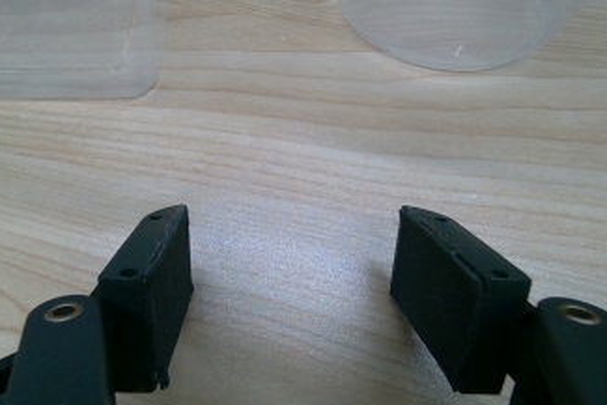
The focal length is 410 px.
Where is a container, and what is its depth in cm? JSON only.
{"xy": [447, 34], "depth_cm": 15.8}
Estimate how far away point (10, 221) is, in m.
0.118
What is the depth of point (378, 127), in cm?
13.5
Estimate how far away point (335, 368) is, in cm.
9.8
